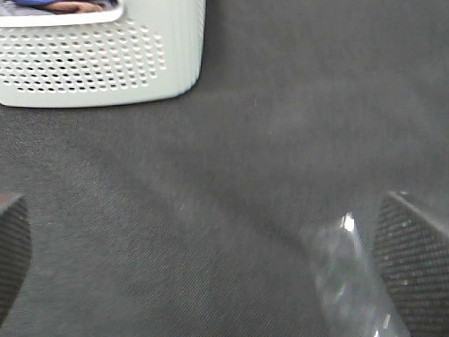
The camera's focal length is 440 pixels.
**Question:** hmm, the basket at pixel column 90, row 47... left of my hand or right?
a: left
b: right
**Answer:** a

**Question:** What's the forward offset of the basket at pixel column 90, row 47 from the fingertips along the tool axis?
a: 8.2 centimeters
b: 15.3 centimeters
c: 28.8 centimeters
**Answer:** c

